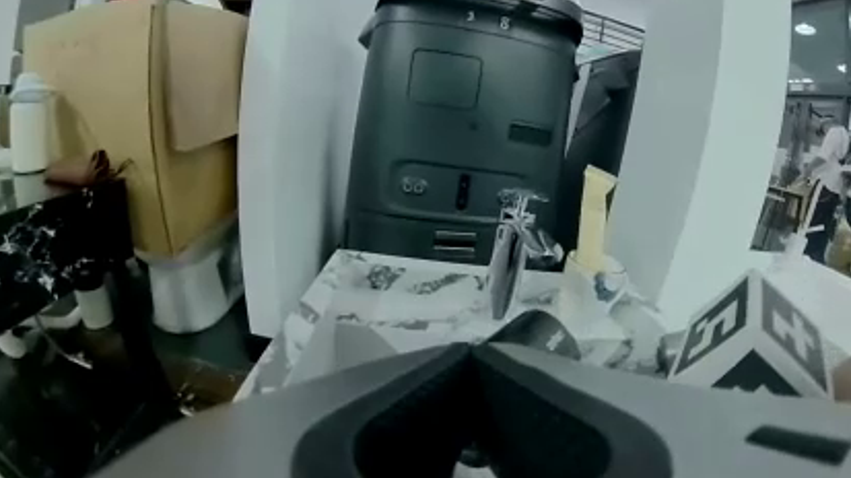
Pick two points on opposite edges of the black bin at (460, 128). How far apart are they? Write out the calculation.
Physical size ≈ 51.4 cm
Opposite edges: (359, 104), (567, 130)
Size in the image = √((567 − 359)² + (130 − 104)²) = 210 px
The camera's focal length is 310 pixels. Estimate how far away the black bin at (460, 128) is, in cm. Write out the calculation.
Depth = focal length × physical size / size in the image = 310 × 51.4 / 210 = 75.9 cm
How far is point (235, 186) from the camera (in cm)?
61.8
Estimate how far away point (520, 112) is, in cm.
70.6
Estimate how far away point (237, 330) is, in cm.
80.2
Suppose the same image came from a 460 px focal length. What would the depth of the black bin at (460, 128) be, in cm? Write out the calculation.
Depth = focal length × physical size / size in the image = 460 × 51.4 / 210 = 112.6 cm
